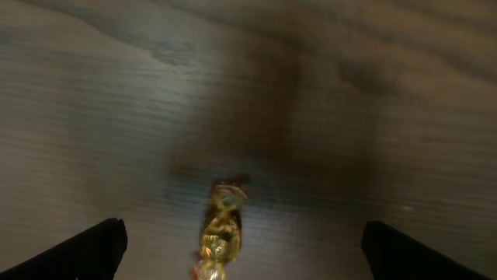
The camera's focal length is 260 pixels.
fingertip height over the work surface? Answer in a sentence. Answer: The drop is 1.0 in.
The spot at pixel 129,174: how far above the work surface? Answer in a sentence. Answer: It's 0.0 in up.
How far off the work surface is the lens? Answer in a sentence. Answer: The camera is at 4.6 in.
